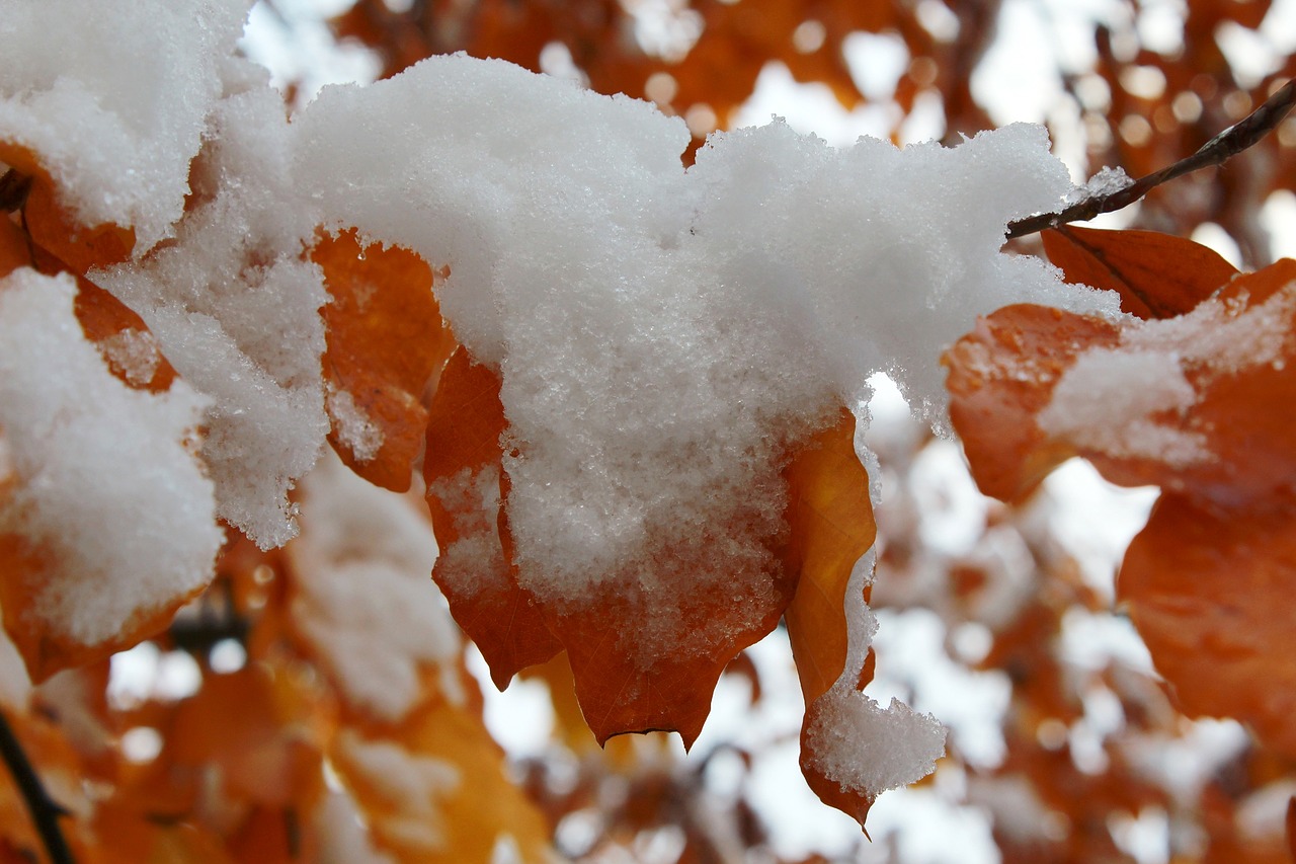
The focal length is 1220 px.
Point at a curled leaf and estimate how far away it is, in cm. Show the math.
Location: (379, 354)
Opposite edges: (374, 244), (387, 488)
Span in pixels = sqrt((387 - 374)**2 + (488 - 244)**2) = 244 px
Physical span ~ 3.7 cm
Distance from the camera = focal length * physical span / span in pixels = 1220 * 3.7 / 244 = 18.5 cm
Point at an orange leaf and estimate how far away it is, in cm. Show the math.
Location: (827, 578)
Opposite edges: (823, 800), (842, 411)
Span in pixels = sqrt((842 - 823)**2 + (800 - 411)**2) = 389 px
Physical span ~ 4.8 cm
Distance from the camera = focal length * physical span / span in pixels = 1220 * 4.8 / 389 = 15.1 cm
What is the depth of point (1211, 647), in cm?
12.2
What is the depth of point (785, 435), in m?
0.159
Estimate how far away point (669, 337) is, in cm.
16.3
